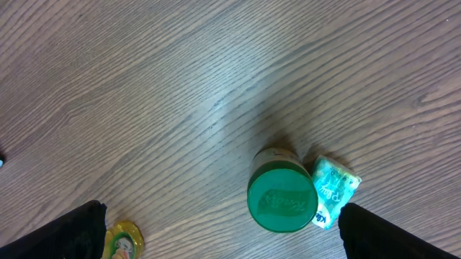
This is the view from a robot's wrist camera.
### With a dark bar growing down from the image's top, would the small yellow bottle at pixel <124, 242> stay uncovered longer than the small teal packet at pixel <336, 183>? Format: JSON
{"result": "yes"}

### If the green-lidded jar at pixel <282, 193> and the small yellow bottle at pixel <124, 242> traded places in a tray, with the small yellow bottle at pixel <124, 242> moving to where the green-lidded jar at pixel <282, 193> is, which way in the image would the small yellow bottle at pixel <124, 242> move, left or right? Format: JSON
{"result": "right"}

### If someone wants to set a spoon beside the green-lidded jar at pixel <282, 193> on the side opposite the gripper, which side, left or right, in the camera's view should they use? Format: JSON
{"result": "right"}

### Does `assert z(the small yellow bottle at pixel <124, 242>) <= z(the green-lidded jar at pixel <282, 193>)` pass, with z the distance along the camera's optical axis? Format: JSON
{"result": "no"}

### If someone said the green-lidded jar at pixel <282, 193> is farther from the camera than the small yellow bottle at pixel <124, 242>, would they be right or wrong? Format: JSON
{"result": "wrong"}

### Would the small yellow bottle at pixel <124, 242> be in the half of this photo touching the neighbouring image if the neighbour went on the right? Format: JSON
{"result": "no"}

